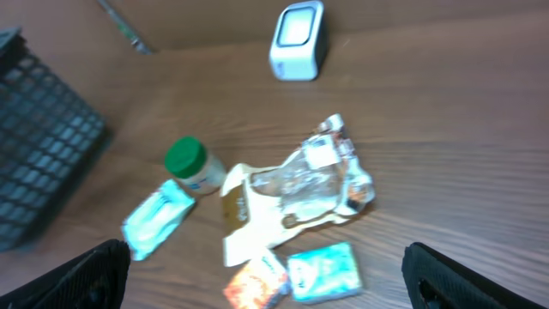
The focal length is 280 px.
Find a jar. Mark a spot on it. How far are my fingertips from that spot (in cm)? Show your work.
Where the fingertips would meet: pixel (271, 255), depth ≈ 9.5 cm
Jar: pixel (191, 162), depth ≈ 40.8 cm
Ahead = object depth − fingertip depth = 40.8 − 9.5 = 31.3 cm
Right of the fingertips ≈ -11.7 cm
Down from the fingertips ≈ -2.1 cm
Distance = √(ahead² + right² + down²) = √(31.3² + (-11.7)² + (-2.1)²) = 33.5 cm
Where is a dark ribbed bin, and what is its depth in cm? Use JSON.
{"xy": [52, 127], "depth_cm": 58.3}
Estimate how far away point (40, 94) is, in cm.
55.5
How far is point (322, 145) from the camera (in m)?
0.391
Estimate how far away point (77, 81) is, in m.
0.931
